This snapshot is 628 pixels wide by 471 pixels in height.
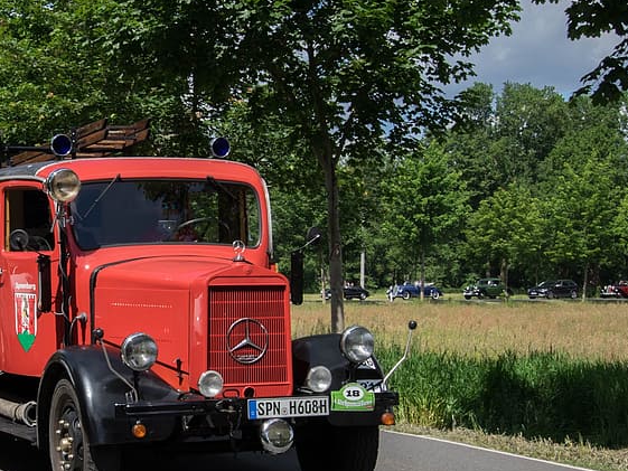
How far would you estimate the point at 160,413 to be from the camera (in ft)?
22.8

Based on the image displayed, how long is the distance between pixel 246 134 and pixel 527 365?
7626 millimetres

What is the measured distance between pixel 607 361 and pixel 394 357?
2811 millimetres

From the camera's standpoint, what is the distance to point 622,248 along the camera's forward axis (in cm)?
7852

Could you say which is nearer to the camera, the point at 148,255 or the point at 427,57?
the point at 148,255

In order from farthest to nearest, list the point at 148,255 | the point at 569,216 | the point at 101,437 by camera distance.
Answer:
the point at 569,216, the point at 148,255, the point at 101,437

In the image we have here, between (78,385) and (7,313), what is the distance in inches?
92.2

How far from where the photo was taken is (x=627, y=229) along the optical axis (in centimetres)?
7764

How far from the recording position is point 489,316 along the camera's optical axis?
3724 cm

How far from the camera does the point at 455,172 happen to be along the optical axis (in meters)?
68.6

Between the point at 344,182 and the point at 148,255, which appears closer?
the point at 148,255

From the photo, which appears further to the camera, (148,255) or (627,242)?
(627,242)

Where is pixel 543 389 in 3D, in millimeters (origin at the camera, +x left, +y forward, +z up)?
(-2602, 12363, -1749)

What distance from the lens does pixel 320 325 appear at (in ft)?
64.9

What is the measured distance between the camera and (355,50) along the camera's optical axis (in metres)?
14.1

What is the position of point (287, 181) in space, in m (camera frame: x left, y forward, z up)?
(0.47, 18.66, 0.94)

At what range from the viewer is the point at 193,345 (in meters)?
7.39

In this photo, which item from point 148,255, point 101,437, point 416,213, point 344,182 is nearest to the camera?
point 101,437

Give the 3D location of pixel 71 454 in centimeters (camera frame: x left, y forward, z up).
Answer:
(171, 759, -155)

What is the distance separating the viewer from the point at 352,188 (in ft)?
72.8

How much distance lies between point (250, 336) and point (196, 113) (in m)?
9.78

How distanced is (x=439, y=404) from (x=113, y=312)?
5584 mm

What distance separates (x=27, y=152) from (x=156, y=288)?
3797 millimetres
